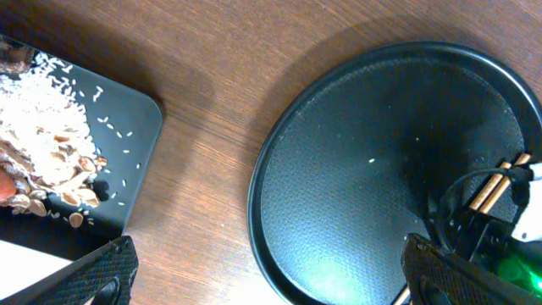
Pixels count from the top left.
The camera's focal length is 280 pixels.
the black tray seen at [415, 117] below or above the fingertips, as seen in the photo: above
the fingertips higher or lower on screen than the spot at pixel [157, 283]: higher
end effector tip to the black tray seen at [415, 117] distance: 28.2 centimeters
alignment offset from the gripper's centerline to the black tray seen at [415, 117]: 16.3 centimeters to the right and 2.9 centimeters down
